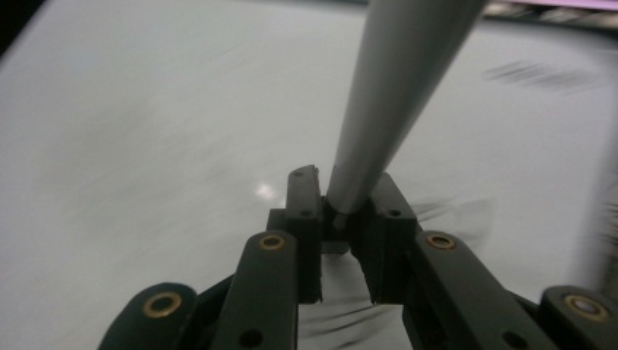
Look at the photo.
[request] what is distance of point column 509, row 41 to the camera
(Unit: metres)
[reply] 0.124
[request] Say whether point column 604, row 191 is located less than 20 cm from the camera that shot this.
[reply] Yes.
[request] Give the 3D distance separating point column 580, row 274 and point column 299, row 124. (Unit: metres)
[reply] 0.111
